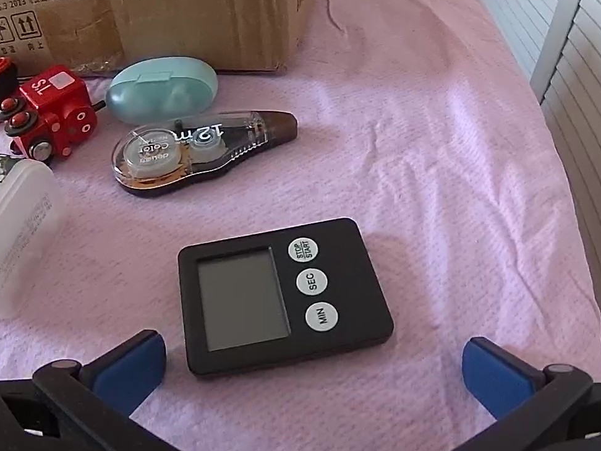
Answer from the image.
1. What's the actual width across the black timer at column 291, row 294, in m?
0.068 metres, roughly.
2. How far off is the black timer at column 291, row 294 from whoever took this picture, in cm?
Roughly 15.6 centimetres from the viewpoint.
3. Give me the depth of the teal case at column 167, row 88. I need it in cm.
Approximately 20.9 centimetres.
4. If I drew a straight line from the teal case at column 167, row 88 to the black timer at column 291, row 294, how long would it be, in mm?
Roughly 123 millimetres in a straight line.
